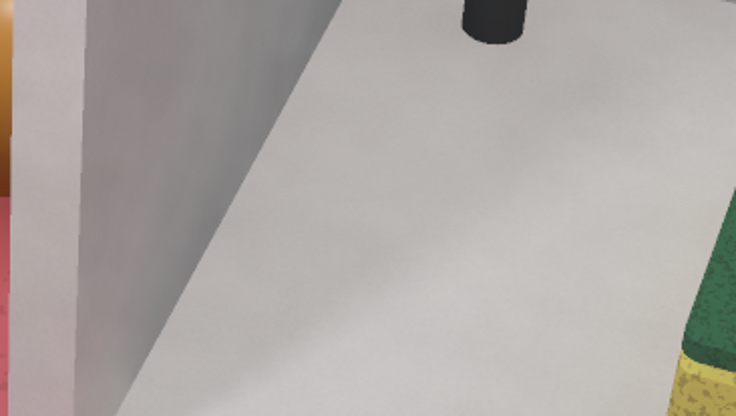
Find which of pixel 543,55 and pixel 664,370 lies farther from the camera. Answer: That's pixel 543,55.
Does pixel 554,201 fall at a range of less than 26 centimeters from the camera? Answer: nope
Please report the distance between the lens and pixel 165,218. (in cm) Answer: Close to 46.9 centimeters.
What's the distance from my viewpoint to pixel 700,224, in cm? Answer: Depth: 53.1 centimeters.
